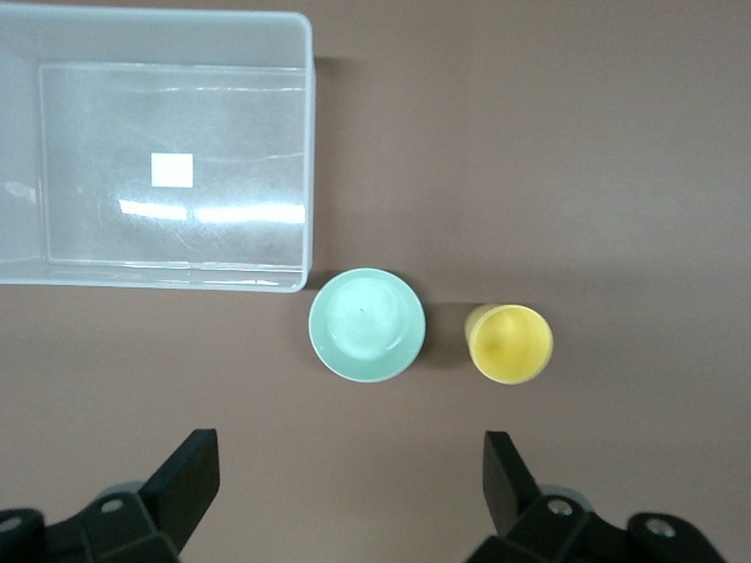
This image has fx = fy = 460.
* **the cup @ (509, 337) offset from the gripper tips along pointing direction:** 331 millimeters
* **left or right from the gripper to the cup @ (509, 337):** Right
